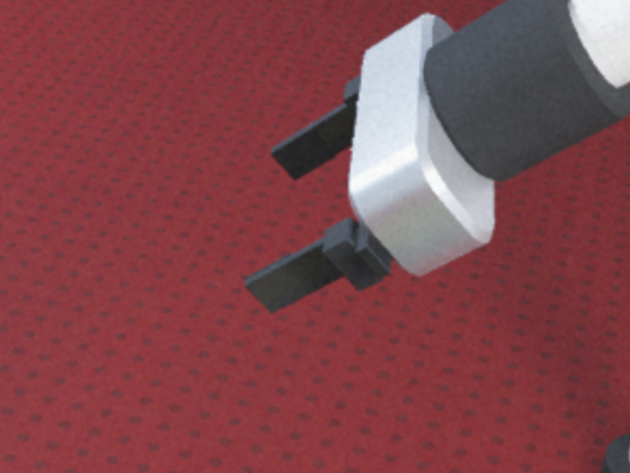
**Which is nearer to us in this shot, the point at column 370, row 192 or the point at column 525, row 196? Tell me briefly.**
The point at column 370, row 192, by the look of it.

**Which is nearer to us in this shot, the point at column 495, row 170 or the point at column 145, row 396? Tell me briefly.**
The point at column 495, row 170, by the look of it.

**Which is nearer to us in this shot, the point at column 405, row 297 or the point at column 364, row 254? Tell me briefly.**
The point at column 364, row 254, by the look of it.

